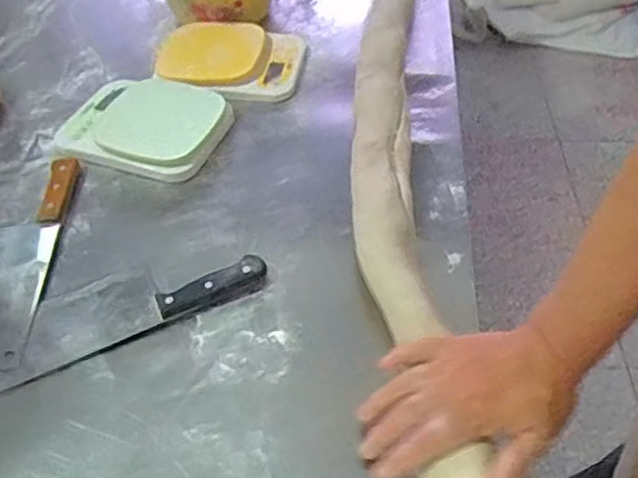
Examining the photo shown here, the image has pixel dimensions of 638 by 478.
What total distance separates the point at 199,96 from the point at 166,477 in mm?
502

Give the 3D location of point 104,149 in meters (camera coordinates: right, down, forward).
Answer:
(-0.260, -0.108, 0.770)

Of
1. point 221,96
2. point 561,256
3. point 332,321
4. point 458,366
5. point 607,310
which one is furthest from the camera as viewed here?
point 561,256

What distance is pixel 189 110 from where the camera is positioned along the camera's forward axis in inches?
33.64

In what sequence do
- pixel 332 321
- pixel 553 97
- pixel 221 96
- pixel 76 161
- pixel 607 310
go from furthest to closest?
pixel 553 97, pixel 221 96, pixel 76 161, pixel 332 321, pixel 607 310

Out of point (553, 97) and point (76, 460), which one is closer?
point (76, 460)

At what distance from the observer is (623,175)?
17.68 inches

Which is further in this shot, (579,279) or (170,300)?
(170,300)

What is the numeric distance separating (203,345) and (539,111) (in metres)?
1.71

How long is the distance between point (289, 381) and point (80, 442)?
18.4 centimetres

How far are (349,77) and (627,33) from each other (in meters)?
1.80

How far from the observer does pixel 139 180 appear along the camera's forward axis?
753 mm

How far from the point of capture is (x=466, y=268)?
65.6 centimetres

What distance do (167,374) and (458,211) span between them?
0.35 m

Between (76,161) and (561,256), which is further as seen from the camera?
(561,256)

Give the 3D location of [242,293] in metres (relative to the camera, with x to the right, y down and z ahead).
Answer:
(-0.076, 0.054, 0.634)

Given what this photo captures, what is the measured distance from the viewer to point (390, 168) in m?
0.70

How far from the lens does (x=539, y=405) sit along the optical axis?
1.533 ft

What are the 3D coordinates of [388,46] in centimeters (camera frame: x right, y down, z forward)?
(9.6, -26.6, 86.9)

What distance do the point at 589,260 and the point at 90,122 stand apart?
62.8cm

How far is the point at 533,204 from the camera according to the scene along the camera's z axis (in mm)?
1749

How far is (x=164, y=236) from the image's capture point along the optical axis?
0.69 m

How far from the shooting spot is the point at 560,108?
2035 mm
